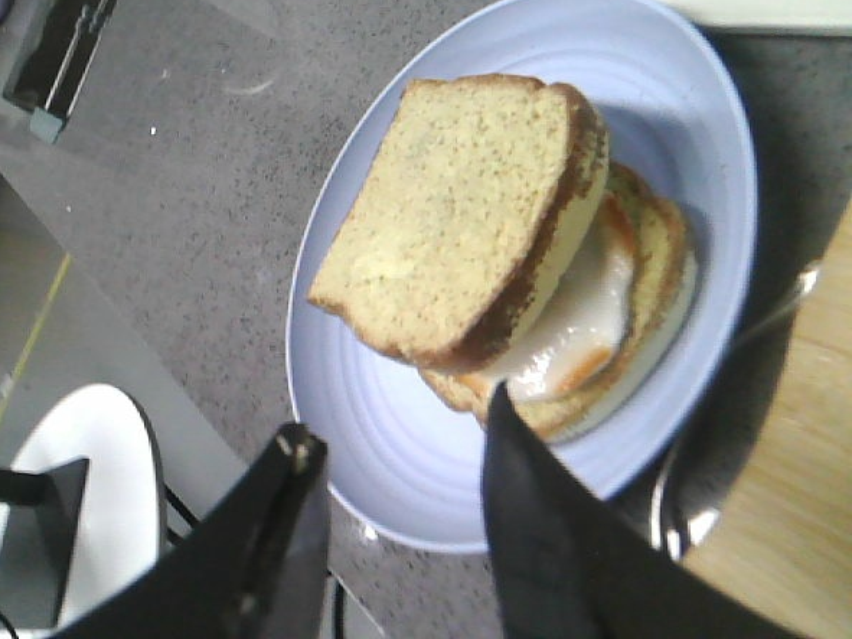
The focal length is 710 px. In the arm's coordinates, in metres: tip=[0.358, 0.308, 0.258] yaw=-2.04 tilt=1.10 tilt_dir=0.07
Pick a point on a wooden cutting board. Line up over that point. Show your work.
Wooden cutting board: pixel (776, 553)
Going straight down, the gripper lands at: (739, 549)
Error right in the image ~ 0.009 m
Error up in the image ~ -0.002 m
Image right, in the arm's axes = (cos(yaw), sin(yaw)) = (cos(-2.04), sin(-2.04)) = (-0.452, -0.892)
Image up, in the arm's axes = (-sin(yaw), cos(yaw)) = (0.892, -0.452)
Move = error right * image right + error up * image up = 0.009 * (-0.452, -0.892) + (-0.002) * (0.892, -0.452) = (-0.006, -0.007) m
Target = tip + move = (0.358, 0.308) + (-0.006, -0.007) = (0.352, 0.301) m
Distance to move = sqrt((-0.006)**2 + (-0.007)**2) = 0.009 m
Lined up before moving (within 0.02 m)? 0.009 < 0.02, so yes
